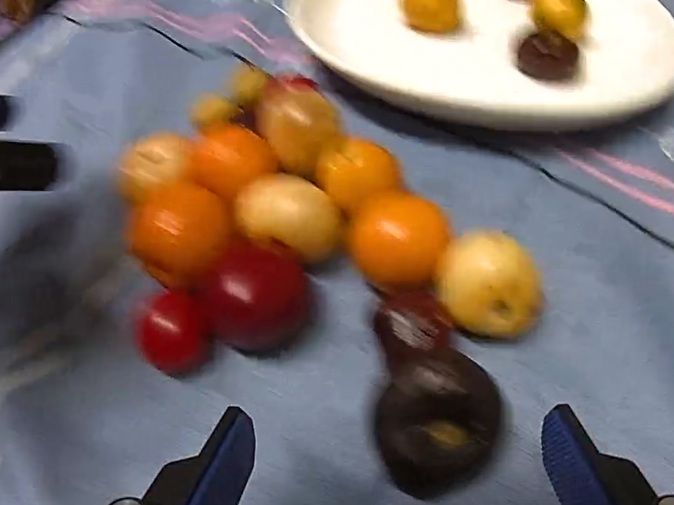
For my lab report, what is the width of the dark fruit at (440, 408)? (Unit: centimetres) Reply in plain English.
From the image, the width of the dark fruit at (440, 408) is estimated at 4.2 centimetres.

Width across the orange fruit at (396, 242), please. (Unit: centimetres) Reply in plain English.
Width-wise, the orange fruit at (396, 242) comes in at 3.6 centimetres.

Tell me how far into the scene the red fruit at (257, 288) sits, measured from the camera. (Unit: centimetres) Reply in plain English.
In this image, the depth of the red fruit at (257, 288) is roughly 16.2 centimetres.

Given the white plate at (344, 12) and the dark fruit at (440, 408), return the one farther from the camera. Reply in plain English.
Comparing the white plate at (344, 12) with the dark fruit at (440, 408), the object at greater depth is the white plate.

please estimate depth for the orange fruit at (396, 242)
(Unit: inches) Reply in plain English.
From the lens, the orange fruit at (396, 242) is about 6.8 inches away.

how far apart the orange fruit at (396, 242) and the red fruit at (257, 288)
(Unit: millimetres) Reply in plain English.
The actual distance between the orange fruit at (396, 242) and the red fruit at (257, 288) is close to 52 millimetres.

